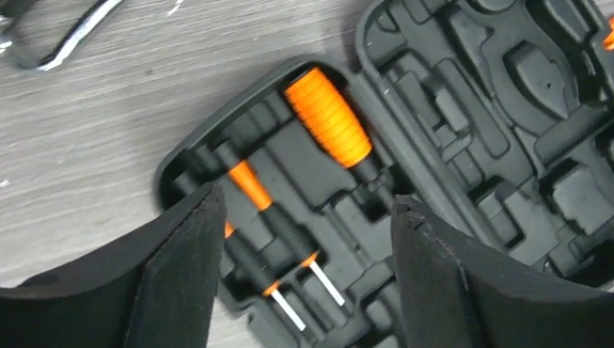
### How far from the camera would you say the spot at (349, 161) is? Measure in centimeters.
28.3

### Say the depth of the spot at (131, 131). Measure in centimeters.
29.4

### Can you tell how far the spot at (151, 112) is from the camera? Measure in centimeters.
29.3

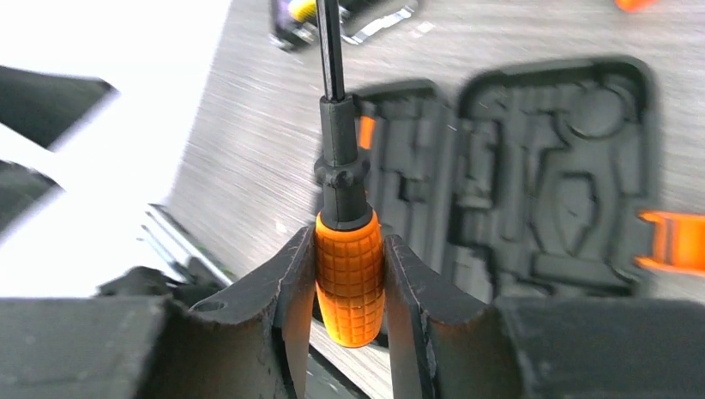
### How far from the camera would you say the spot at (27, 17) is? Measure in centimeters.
52.8

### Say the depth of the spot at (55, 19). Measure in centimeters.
54.8

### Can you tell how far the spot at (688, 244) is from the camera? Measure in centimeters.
22.9

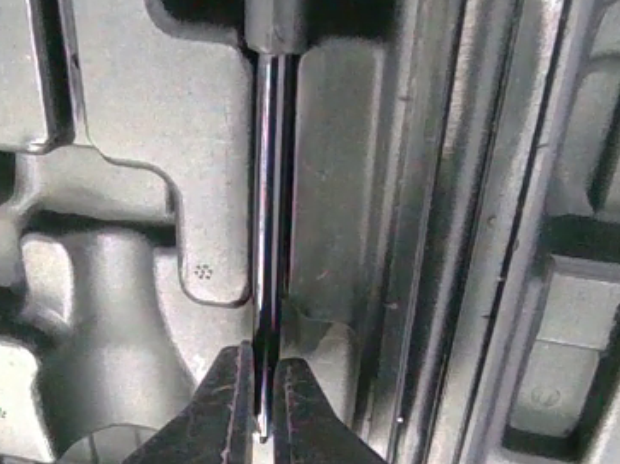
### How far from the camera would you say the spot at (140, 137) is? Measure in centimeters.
12.3

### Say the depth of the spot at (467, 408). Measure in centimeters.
13.1

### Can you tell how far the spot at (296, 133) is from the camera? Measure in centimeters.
11.7

